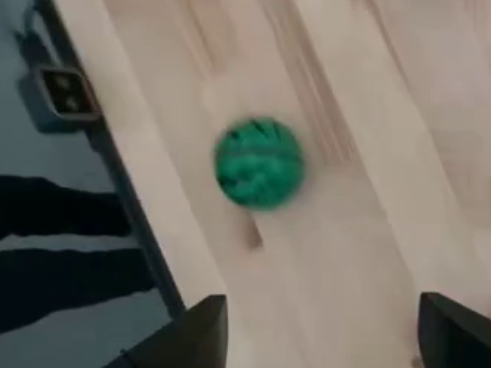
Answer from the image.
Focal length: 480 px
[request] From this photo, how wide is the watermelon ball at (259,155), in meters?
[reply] 0.057 m or so.
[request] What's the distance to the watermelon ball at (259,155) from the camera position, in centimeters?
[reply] Somewhere near 29.6 cm.
